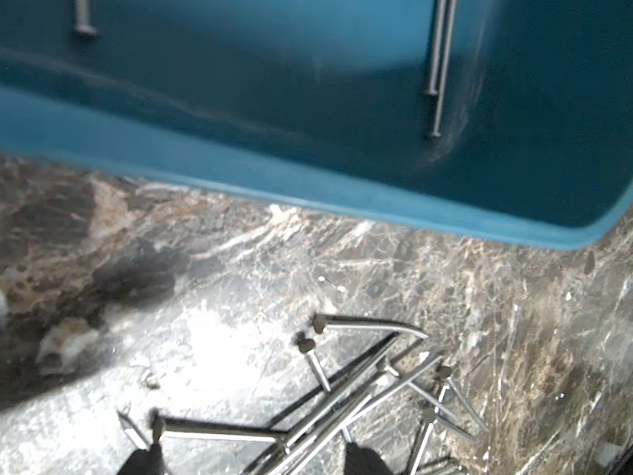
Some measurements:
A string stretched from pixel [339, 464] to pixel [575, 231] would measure 130mm.
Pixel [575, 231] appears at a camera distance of 116mm.
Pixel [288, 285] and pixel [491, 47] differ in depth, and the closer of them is pixel [288, 285].
